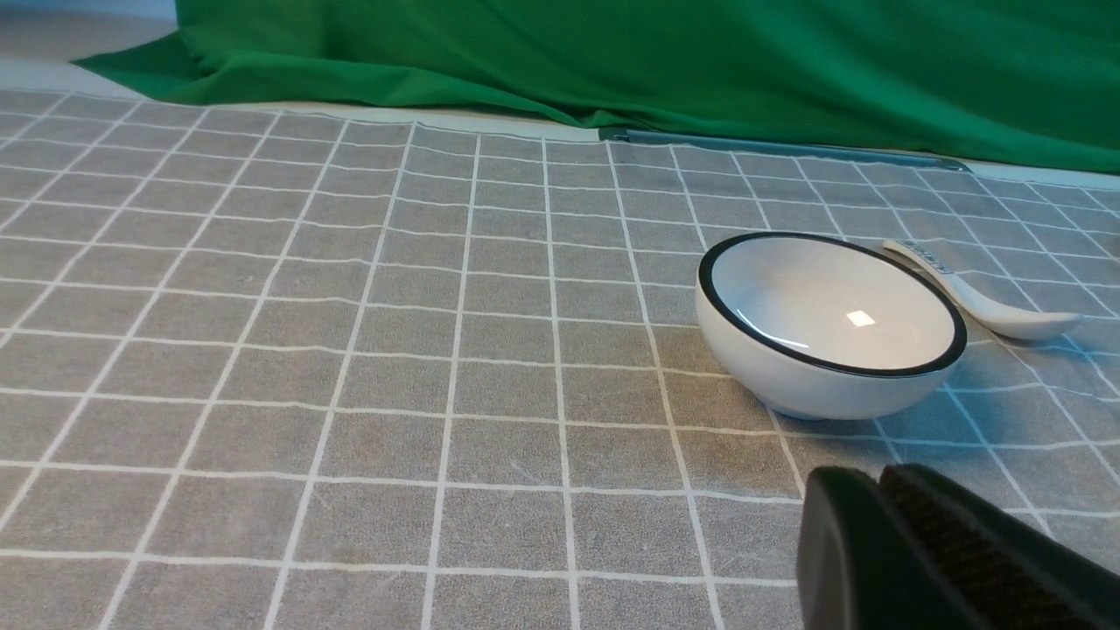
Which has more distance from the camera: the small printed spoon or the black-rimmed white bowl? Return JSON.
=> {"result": "small printed spoon"}
